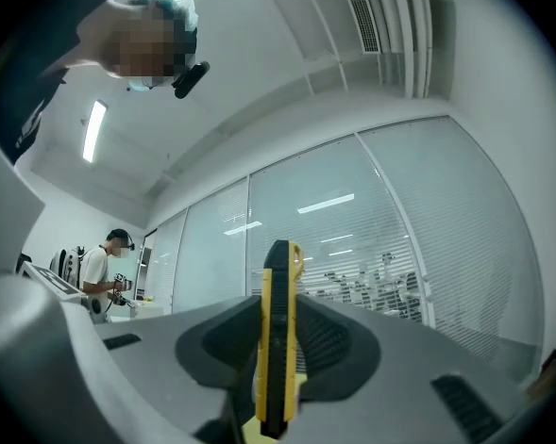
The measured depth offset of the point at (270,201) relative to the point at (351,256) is forty-three centimetres.
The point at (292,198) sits one hundred seven centimetres from the camera.
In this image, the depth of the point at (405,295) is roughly fifty-two centimetres.
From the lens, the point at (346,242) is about seventy-seven centimetres away.
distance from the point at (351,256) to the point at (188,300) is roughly one hundred forty-seven centimetres
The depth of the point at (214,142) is two hundred nine centimetres.
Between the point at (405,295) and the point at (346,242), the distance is forty-three centimetres.
